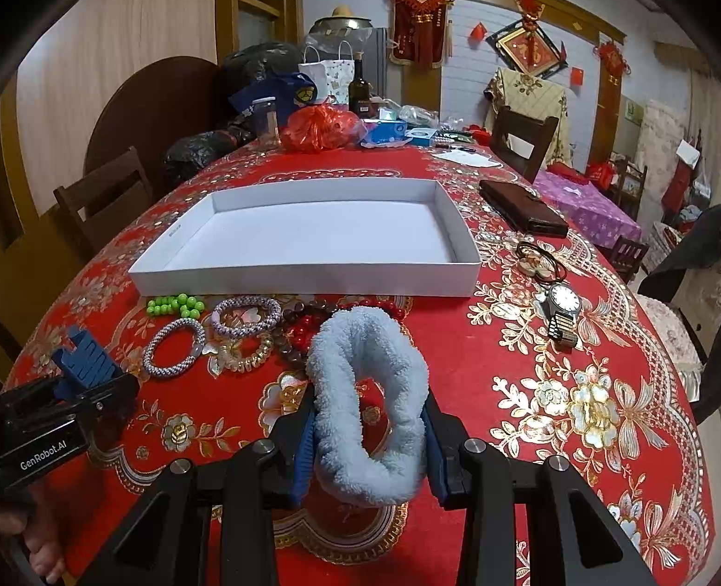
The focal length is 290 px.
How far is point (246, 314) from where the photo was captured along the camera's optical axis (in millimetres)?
218

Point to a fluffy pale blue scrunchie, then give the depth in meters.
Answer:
[368,398], 0.160 meters

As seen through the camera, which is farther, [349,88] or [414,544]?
[349,88]

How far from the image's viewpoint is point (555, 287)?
0.704 ft

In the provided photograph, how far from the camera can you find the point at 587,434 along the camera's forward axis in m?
0.12

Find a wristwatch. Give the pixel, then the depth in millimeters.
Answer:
(562,310), 196 millimeters

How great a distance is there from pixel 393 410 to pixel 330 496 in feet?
0.23

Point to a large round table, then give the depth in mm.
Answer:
(569, 407), 140 mm

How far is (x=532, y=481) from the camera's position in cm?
5.6

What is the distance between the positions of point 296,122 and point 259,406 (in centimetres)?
78.3

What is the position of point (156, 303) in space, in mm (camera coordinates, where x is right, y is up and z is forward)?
(-197, -5, 226)

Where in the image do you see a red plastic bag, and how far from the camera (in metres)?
(321, 127), 0.672 metres

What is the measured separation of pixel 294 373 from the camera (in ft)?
0.57

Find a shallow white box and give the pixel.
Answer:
(305, 280)

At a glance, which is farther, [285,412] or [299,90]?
[299,90]

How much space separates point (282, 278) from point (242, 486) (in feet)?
0.59

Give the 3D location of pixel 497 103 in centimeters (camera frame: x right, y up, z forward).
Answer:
(125.6, 180.8, 202.1)

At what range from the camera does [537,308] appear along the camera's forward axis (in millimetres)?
213

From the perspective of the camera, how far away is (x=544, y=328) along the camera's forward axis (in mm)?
196

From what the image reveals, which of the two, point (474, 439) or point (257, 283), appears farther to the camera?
point (257, 283)

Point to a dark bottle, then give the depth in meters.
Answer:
[359,93], 0.838 meters

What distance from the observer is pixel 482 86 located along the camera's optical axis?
2.04m

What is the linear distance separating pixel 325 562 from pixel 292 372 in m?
0.12
